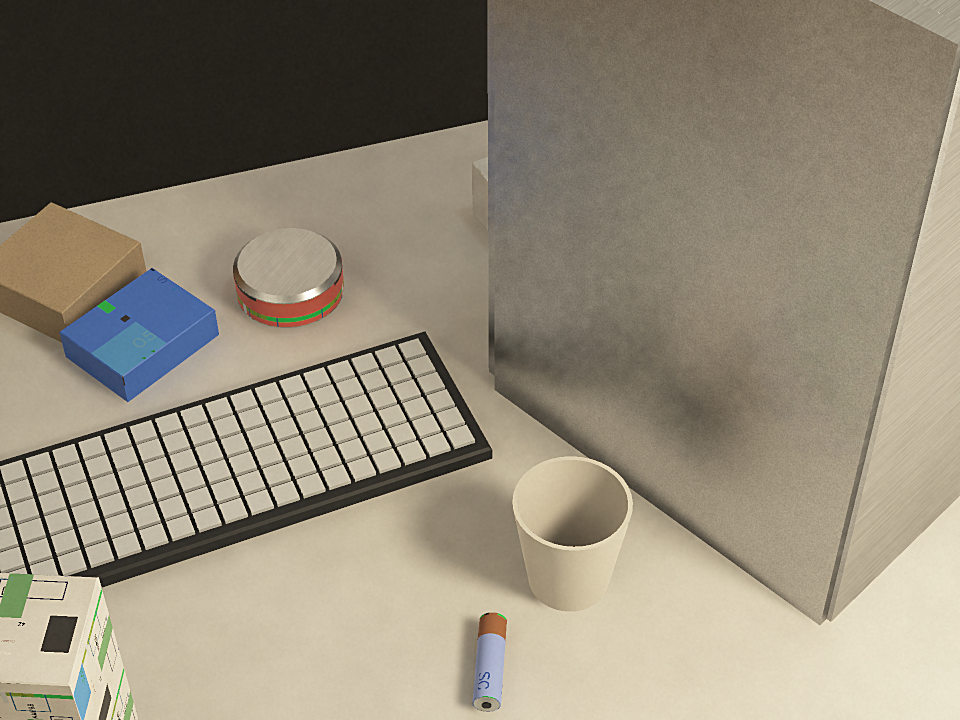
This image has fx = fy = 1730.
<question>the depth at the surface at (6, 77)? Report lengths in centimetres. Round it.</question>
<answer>174</answer>
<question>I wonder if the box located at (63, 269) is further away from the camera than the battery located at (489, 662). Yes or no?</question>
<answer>yes</answer>
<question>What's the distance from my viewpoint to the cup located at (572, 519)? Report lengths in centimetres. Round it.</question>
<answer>117</answer>
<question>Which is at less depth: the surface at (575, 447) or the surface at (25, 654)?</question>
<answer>surface at (25, 654)</answer>
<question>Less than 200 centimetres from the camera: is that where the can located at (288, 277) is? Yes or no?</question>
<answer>yes</answer>
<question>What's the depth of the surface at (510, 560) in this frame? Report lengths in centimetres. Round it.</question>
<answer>119</answer>
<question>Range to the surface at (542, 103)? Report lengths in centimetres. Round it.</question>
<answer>106</answer>
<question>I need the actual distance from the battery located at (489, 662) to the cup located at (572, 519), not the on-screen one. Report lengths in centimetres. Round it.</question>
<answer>12</answer>
